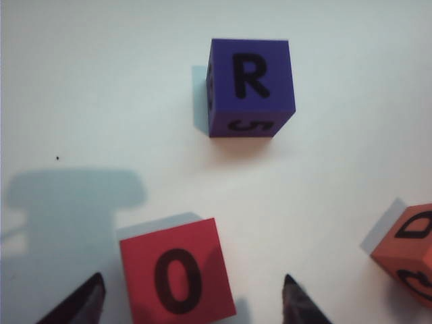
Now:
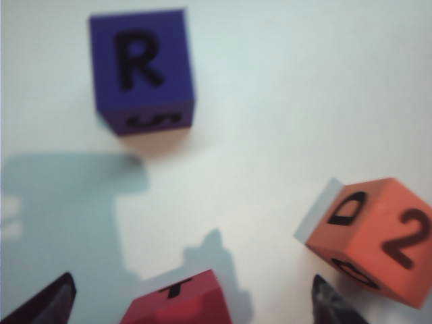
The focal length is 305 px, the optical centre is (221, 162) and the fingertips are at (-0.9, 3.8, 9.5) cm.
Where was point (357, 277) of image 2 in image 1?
[422, 291]
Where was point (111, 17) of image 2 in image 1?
[232, 40]
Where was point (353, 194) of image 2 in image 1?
[420, 213]
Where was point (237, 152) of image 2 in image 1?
[313, 164]
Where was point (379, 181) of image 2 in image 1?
out of view
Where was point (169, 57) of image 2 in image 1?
[277, 76]
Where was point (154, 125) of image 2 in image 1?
[247, 131]
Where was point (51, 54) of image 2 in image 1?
[164, 62]
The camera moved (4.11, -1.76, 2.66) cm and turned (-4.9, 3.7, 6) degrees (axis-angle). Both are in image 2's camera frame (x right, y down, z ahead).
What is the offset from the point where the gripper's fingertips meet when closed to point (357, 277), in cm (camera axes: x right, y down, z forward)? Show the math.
In image 1: (422, 291)
Lens distortion: small
Corrected for the turn = (422, 291) rotated by (4.9, -3.7, -6) degrees = (400, 238)
Shift in x = 400 - 357 = 43 px
Pixels from centre = 400 - 221 = 179 px
Depth = (focal length * move right - pixels from centre * move ahead) / shift = (305 * 4.11 - 179 * 2.66) / 43 = (1253.55 - 476.14) / 43 = 777.41 / 43 = 18.1 cm
Right of the camera: about 7.9 cm
Down from the camera: about 6.7 cm
From the fingertips = (right, down, depth) - fingertips = (7.9, 6.7, 18.1) - (-0.9, 3.8, 9.5) = (8.8, 2.9, 8.6) cm
If I closed now, would that point be between the fingertips? no
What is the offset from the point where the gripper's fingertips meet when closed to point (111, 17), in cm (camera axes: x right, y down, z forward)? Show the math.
In image 1: (232, 40)
Lens distortion: small
Corrected for the turn = (232, 40) rotated by (4.9, -3.7, -6) degrees = (198, 9)
Shift in x = 198 - 111 = 87 px
Pixels from centre = 198 - 221 = -23 px
Depth = (focal length * move right - pixels from centre * move ahead) / shift = (305 * 4.11 - (-23) * 2.66) / 87 = (1253.55 - (-61.18)) / 87 = 1314.73 / 87 = 15.1 cm
Right of the camera = (x - centre x) * depth / focal length = (111 - 221) * 15.1 / 305 = -5.4 cm
Down from the camera = (y - centre y) * depth / focal length = (17 - 162) * 15.1 / 305 = -7.2 cm
From the fingertips = (right, down, depth) - fingertips = (-5.4, -7.2, 15.1) - (-0.9, 3.8, 9.5) = (-4.5, -11.0, 5.6) cm
If I closed now, would that point be between the fingertips? no
